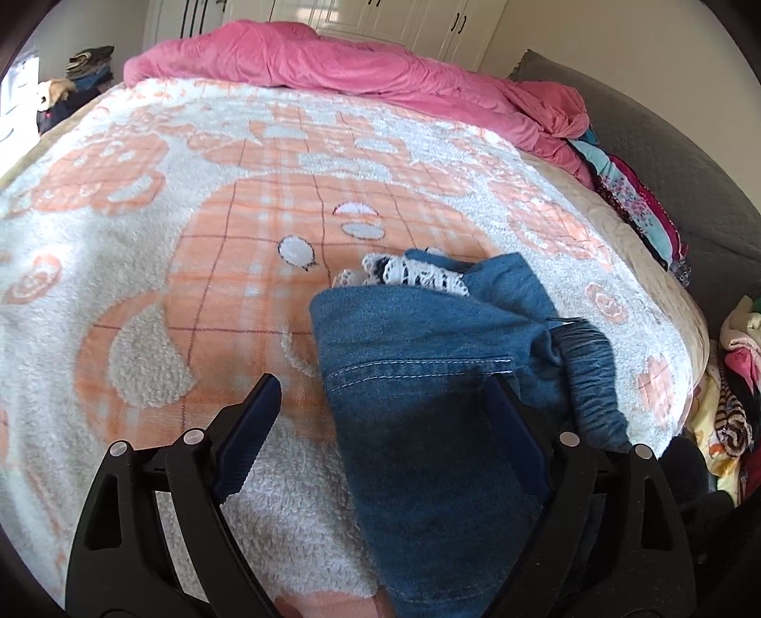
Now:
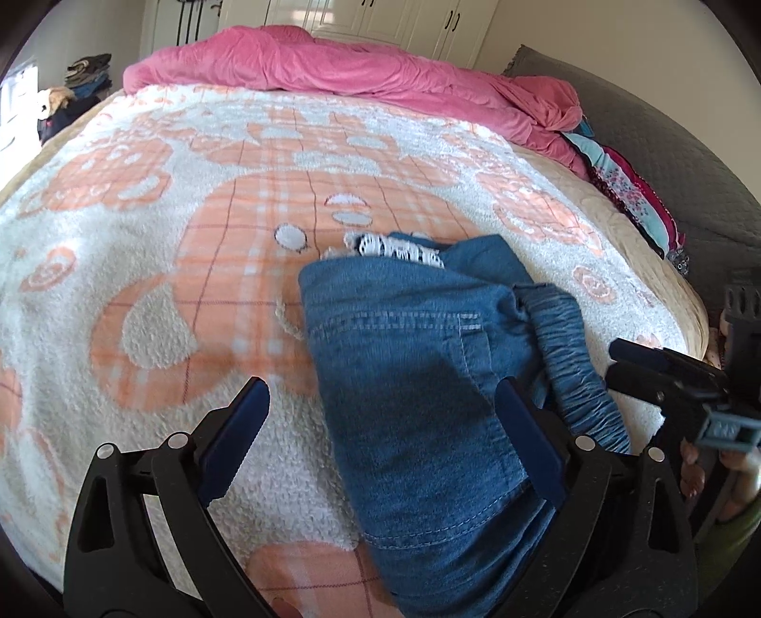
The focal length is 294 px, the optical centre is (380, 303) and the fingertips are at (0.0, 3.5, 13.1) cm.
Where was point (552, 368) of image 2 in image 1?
[582, 420]
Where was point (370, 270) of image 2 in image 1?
[396, 303]
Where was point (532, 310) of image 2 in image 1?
[568, 355]
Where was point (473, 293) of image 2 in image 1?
[509, 334]
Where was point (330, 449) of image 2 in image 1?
[348, 500]
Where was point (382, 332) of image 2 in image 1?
[413, 383]
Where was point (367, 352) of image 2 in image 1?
[398, 407]
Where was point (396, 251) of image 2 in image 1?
[420, 277]
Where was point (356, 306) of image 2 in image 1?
[384, 351]
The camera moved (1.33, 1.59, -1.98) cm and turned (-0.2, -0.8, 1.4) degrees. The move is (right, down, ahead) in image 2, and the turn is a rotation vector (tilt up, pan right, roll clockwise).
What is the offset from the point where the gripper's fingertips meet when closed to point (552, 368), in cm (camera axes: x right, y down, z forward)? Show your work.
Match in image 1: (582, 420)
Lens distortion: too large to triangulate
Depth ≈ 12.5 cm
Right of the camera ≈ 8.5 cm
Down from the camera ≈ 3.2 cm
From the fingertips = (right, down, depth) − fingertips = (8.5, 3.2, 12.5) − (0.0, 3.5, 13.1) = (8.5, -0.3, -0.6) cm
If I closed now, would that point be between the fingertips? no
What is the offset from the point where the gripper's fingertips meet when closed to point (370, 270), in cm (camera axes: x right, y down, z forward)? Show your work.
Match in image 1: (396, 303)
Lens distortion: small
With the camera's turn undone = (396, 303) rotated by (0.2, 0.8, -1.4) degrees = (400, 302)
Shift in y = 302 − 270 = 32 px
Pixels from centre = 302 − 303 = -1 px
Depth = (focal length × move down − pixels from centre × move ahead) ÷ shift = (294 × 1.59 − (-1) × (-1.98)) ÷ 32 = (467.46 − 1.98) ÷ 32 = 465.48 ÷ 32 = 14.5 cm
Right of the camera = (x − centre x) × depth ÷ focal length = (370 − 380) × 14.5 ÷ 294 = -0.5 cm
Down from the camera = (y − centre y) × depth ÷ focal length = (270 − 303) × 14.5 ÷ 294 = -1.6 cm
From the fingertips = (right, down, depth) − fingertips = (-0.5, -1.6, 14.5) − (0.0, 3.5, 13.1) = (-0.5, -5.1, 1.4) cm
If I closed now, would that point be between the fingertips? no
